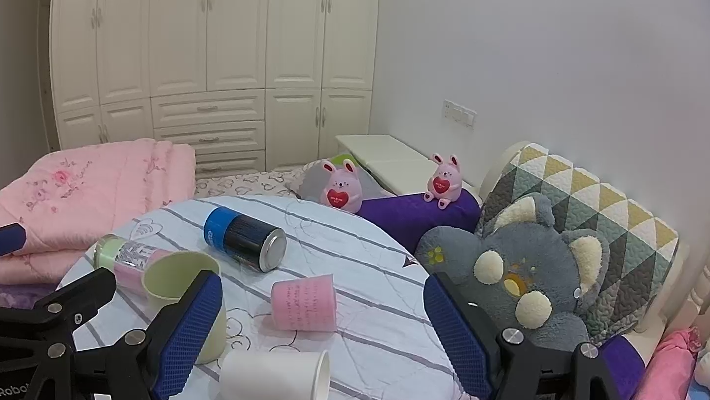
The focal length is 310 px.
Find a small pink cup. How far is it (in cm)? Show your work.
Location: (302, 304)
Edge pixels: (271, 304), (336, 303)
Span in the image = sqrt((336 - 271)^2 + (304 - 303)^2) = 65 px
Real span: about 6.7 cm
Distance from the camera = focal length * real span / span in the image = 310 * 6.7 / 65 = 32.0 cm
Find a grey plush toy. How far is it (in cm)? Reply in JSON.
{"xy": [533, 277], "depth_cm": 58.8}
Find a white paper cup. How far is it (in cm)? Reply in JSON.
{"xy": [281, 384], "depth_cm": 20.3}
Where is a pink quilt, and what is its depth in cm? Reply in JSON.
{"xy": [73, 197], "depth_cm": 83.2}
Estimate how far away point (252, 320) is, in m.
0.330
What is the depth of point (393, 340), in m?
0.310
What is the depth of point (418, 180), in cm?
132.9
